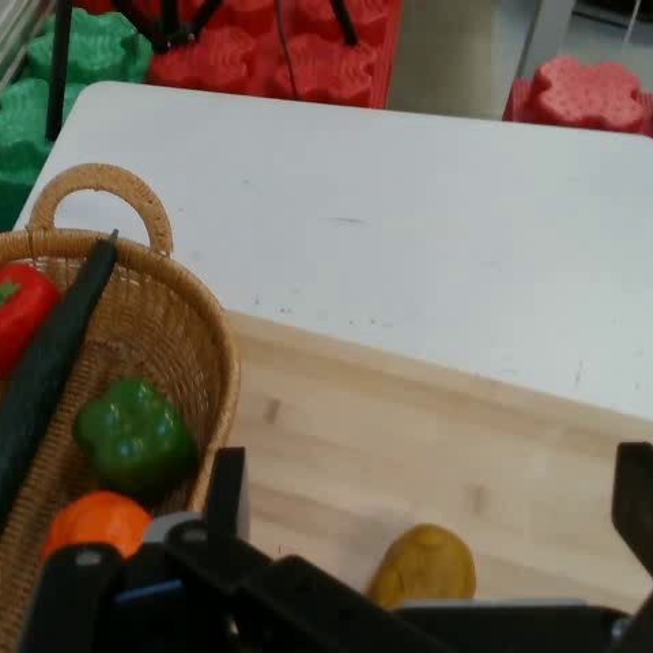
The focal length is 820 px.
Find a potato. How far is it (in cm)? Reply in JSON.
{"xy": [427, 566], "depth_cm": 46.4}
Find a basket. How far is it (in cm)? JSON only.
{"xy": [199, 340], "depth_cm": 58.2}
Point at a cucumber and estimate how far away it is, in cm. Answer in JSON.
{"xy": [2, 461], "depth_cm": 50.1}
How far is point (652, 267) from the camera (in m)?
0.69
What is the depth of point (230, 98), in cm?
83.5
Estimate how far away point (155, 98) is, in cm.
83.4
